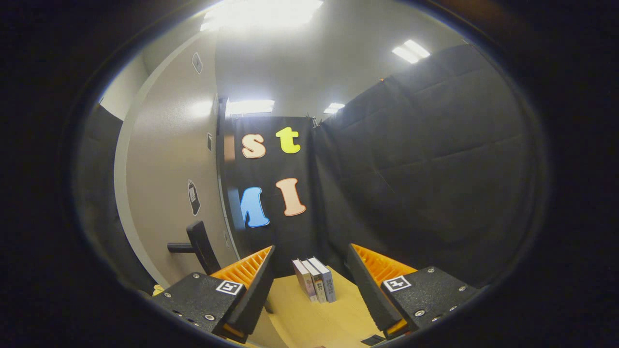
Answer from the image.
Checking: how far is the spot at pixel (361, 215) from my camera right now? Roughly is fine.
about 0.92 m

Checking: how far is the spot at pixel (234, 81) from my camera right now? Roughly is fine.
about 1.74 m

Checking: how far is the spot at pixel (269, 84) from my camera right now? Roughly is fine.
about 2.04 m

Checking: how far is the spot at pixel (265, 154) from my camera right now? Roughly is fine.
about 1.18 m

